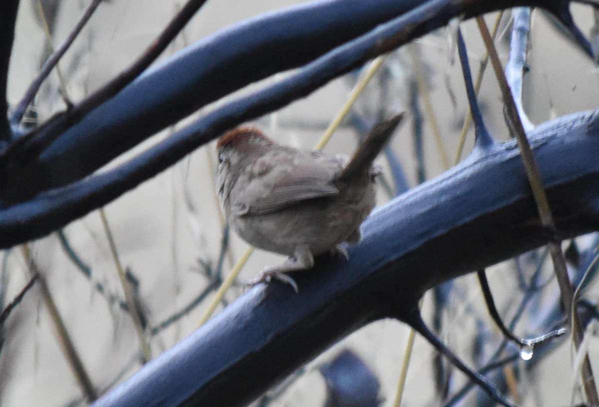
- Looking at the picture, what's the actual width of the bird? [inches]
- Approximately 2.4 in.
